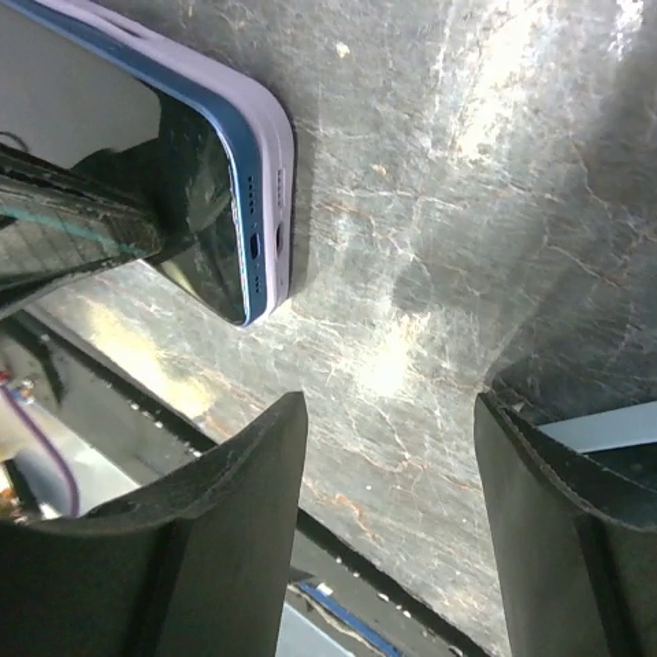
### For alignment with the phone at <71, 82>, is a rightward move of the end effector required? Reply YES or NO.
NO

